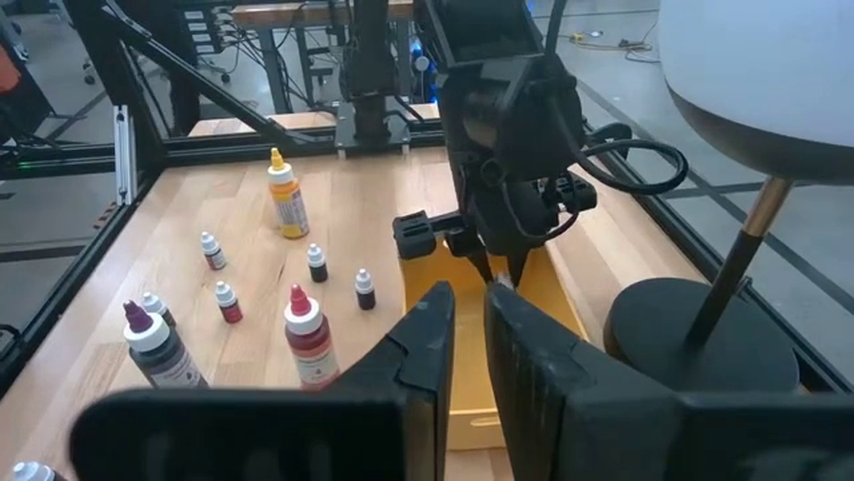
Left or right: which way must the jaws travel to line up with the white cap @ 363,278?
left
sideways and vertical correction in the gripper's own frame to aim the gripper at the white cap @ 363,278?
left by 0.075 m / down by 0.140 m
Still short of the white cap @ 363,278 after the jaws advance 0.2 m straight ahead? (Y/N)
Y
